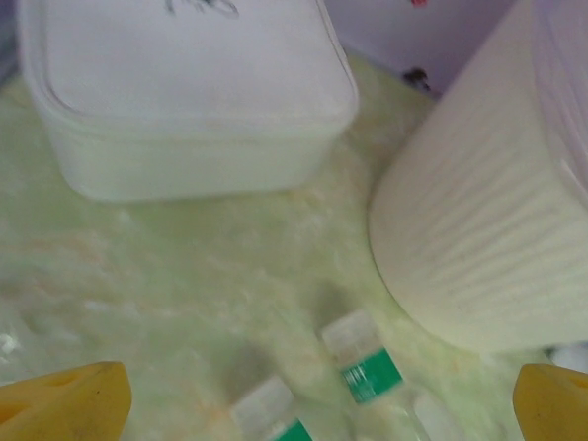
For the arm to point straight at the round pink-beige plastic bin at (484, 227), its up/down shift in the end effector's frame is 3.5 centimetres down.
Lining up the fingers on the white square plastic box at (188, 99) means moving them 8.9 centimetres to the left and 2.7 centimetres up.
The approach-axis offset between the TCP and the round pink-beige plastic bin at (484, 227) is 13.6 centimetres.
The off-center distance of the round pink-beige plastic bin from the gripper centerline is 9.6 centimetres to the right.
